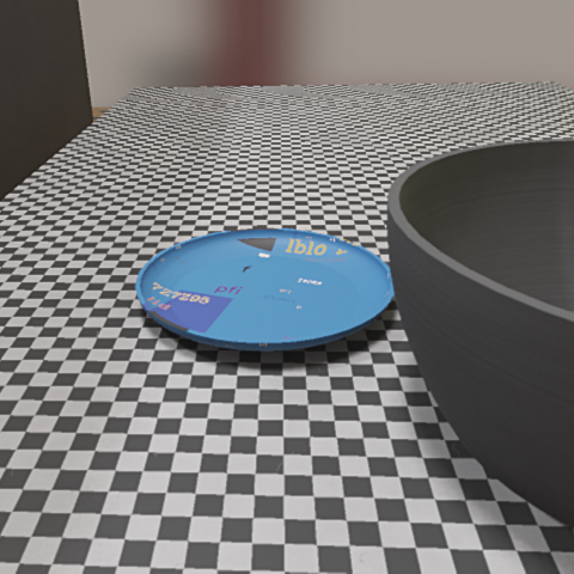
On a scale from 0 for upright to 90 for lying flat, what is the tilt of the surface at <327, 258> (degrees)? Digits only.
69

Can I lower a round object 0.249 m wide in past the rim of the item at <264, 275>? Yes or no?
no

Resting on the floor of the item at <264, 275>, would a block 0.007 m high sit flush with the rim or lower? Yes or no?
yes

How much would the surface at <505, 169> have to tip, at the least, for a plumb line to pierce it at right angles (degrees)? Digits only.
84

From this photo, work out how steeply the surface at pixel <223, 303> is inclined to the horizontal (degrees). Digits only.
0

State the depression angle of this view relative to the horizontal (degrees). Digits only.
27

